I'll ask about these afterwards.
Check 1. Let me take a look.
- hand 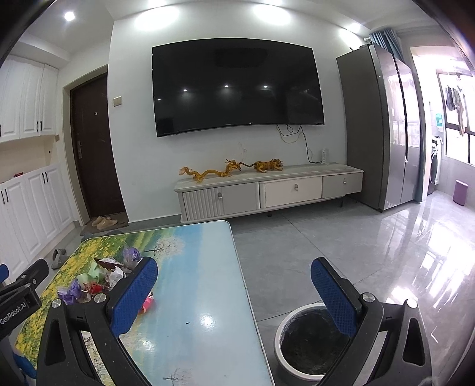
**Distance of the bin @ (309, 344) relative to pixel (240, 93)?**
I get 1.70 meters.

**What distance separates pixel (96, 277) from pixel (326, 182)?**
About 1.72 meters, straight-line.

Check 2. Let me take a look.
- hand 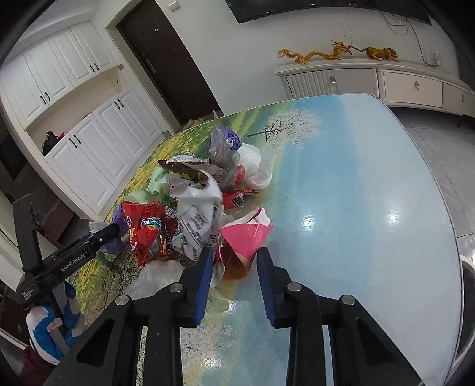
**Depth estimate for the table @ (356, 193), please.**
It's roughly 0.14 meters from the lens.

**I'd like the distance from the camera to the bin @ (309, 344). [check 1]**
0.47 meters or so.

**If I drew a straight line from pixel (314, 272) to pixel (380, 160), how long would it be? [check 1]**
It's about 1.90 meters.

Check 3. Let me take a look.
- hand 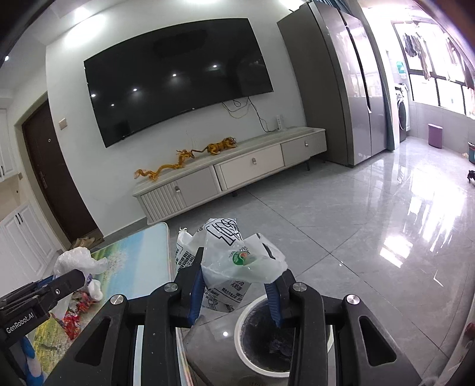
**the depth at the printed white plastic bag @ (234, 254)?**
Close to 0.10 meters.

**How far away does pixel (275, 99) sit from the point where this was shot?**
Depth: 1.59 meters.

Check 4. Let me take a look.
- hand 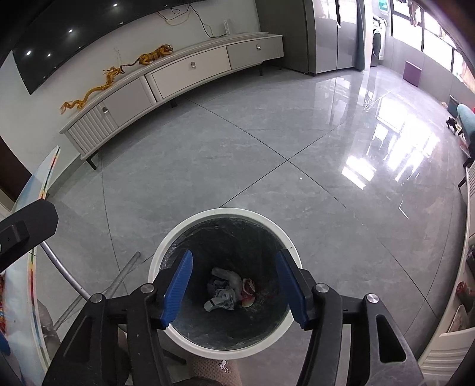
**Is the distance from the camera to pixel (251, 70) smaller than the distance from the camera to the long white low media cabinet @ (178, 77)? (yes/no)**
No.

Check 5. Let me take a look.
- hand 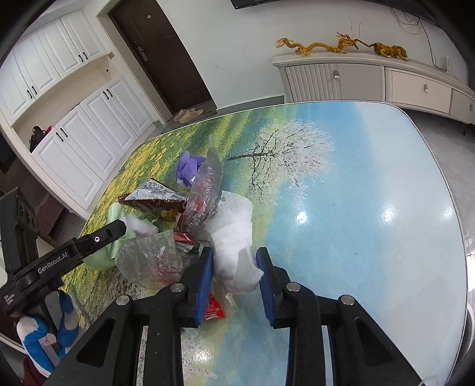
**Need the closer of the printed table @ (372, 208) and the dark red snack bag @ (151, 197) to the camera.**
Going with the printed table.

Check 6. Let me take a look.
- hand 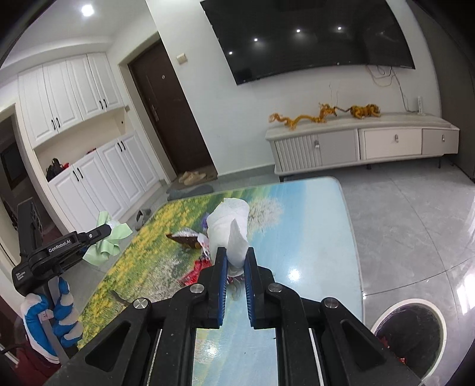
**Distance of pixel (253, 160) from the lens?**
Close to 1.59 meters.

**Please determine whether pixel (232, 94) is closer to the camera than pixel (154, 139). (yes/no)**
Yes.

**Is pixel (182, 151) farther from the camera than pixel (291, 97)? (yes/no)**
Yes.

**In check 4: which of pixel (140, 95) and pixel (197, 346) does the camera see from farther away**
Pixel (140, 95) is the more distant one.

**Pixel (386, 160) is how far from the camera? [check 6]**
Depth: 0.96 meters.

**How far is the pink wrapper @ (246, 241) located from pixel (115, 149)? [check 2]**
The distance is about 2.11 meters.

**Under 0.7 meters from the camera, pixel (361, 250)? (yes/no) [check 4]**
Yes.

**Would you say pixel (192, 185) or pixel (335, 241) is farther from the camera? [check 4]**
Pixel (192, 185) is more distant.

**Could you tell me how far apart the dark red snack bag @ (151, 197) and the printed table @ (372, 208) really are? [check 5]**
Approximately 0.20 meters.

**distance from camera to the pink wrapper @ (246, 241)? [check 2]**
0.13 meters, roughly.

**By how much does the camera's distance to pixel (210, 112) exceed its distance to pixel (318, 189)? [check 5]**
Pixel (210, 112) is farther by 1.47 meters.

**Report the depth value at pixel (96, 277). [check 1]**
Pixel (96, 277) sits about 0.30 meters away.

